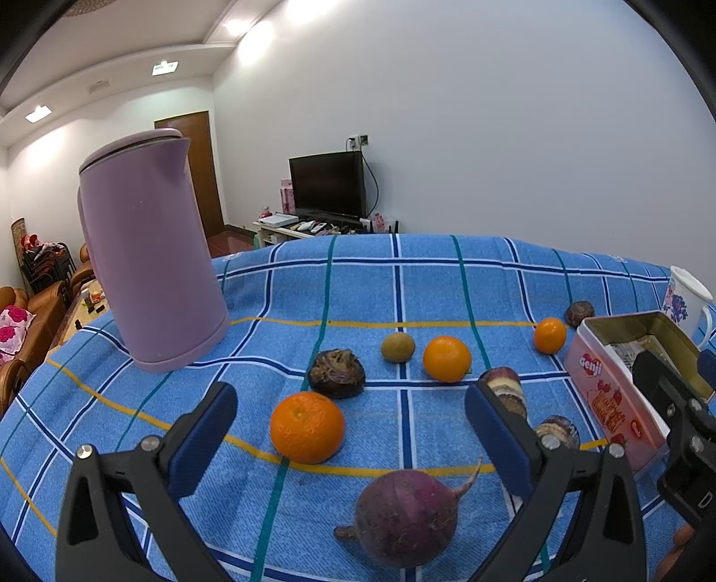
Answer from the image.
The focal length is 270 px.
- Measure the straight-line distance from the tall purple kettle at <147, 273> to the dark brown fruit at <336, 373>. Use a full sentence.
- Going straight from the tall purple kettle at <147, 273> to the dark brown fruit at <336, 373> covers 190 mm.
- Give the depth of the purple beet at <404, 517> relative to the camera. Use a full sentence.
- The purple beet at <404, 517> appears at a camera distance of 86 mm.
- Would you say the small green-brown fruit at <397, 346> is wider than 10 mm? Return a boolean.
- true
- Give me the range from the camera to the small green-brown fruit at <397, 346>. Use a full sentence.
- The depth of the small green-brown fruit at <397, 346> is 230 mm.
